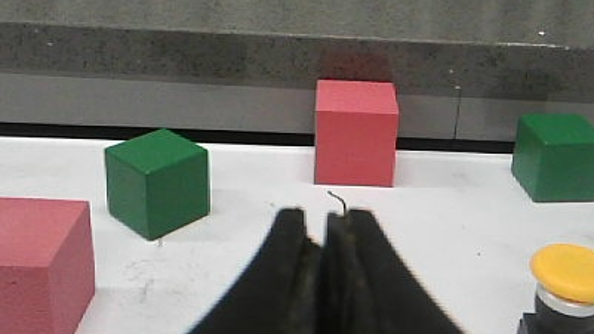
Question: If the screen darkens row by row starting at the top, which of the green cube at (156, 172) or the pink cube at (11, 272) goes dark first?
Answer: the green cube

Question: If the green cube at (156, 172) stays put and the pink cube at (11, 272) is nudged so they touch, which way is the pink cube at (11, 272) nudged, right or left, as the camera sees it?
Answer: right

Question: Tap the pink cube at (11, 272) on its side nearest the green cube at (156, 172). Does it scoot left or right as the camera sees it?
Answer: left

Question: If the photo were flipped upside down, which of the pink cube at (11, 272) or the green cube at (156, 172) would end up nearer the top edge?
Answer: the pink cube

